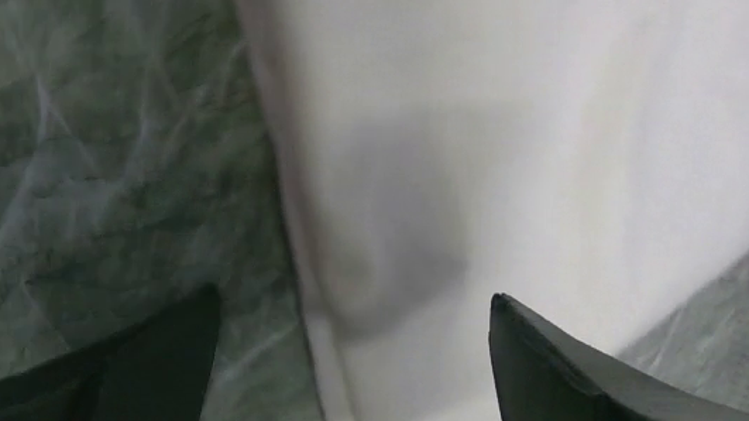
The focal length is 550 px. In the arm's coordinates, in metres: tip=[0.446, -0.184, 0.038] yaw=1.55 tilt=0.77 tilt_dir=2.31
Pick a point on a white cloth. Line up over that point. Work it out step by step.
White cloth: at (550, 101)
Spot straight below the gripper: (315, 276)
Error right in the image ≈ 0.086 m
Error up in the image ≈ 0.047 m
Image right, in the arm's axes = (cos(yaw), sin(yaw)) = (cos(1.55), sin(1.55)) = (0.021, 1.000)
Image up, in the arm's axes = (-sin(yaw), cos(yaw)) = (-1.000, 0.021)
Move = error right × image right + error up × image up = 0.086 × (0.021, 1.000) + 0.047 × (-1.000, 0.021) = (-0.045, 0.087) m
Target = tip + move = (0.446, -0.184) + (-0.045, 0.087) = (0.401, -0.097) m
Length of the move = √((-0.045)² + 0.087²) = 0.098 m
Lined up before the move (within 0.02 m)? 0.098 ≥ 0.02, so no
